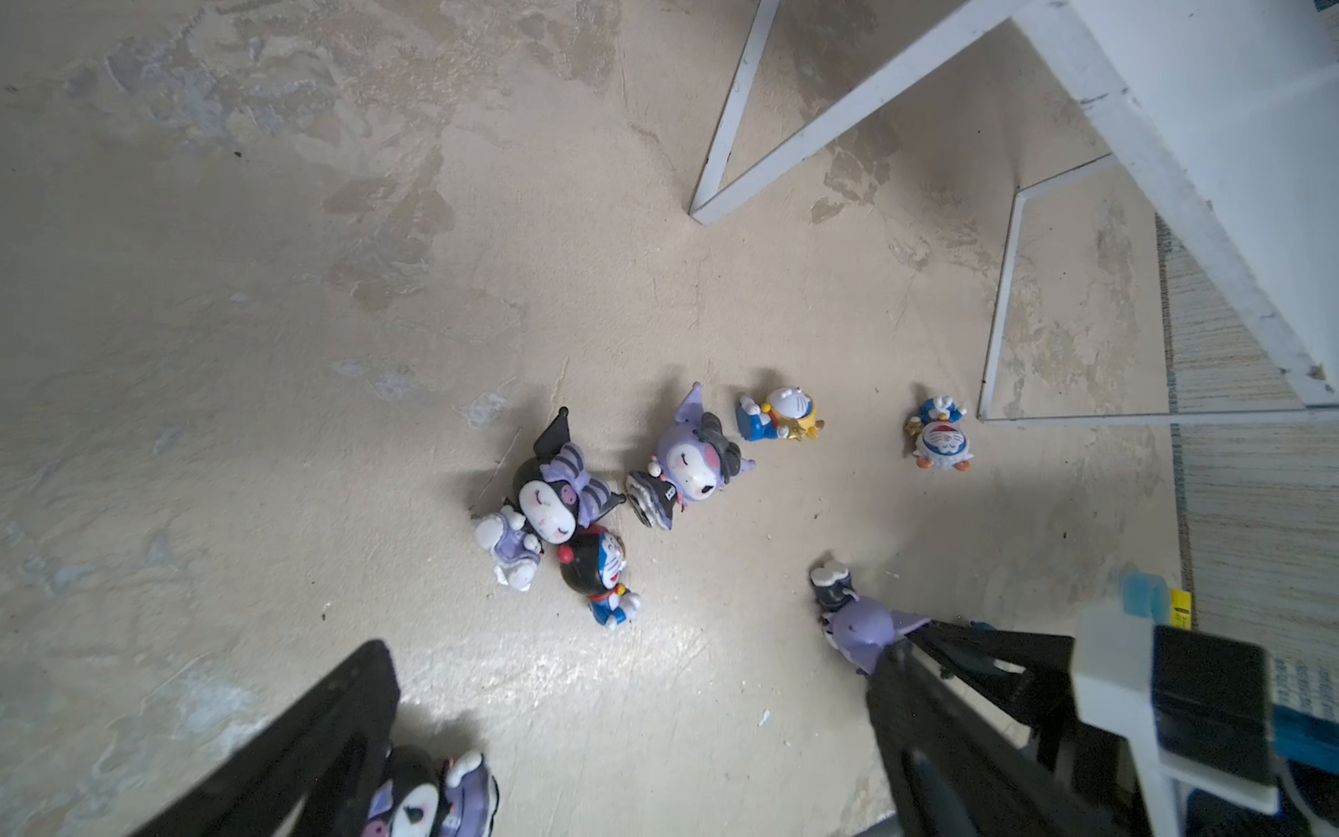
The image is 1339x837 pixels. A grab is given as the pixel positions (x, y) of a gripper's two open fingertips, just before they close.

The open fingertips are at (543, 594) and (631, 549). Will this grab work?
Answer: Yes

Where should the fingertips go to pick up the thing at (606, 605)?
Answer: [[472, 582], [621, 492]]

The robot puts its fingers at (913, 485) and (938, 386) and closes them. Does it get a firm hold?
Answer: Yes

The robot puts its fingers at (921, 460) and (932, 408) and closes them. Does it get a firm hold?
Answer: No

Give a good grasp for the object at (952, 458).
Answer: [[907, 374], [946, 494]]

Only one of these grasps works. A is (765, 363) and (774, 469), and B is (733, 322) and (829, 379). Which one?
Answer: A

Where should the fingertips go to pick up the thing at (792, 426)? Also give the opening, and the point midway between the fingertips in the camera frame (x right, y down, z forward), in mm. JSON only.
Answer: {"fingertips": [[766, 371], [771, 458]], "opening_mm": 47, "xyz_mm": [73, 6, 271]}

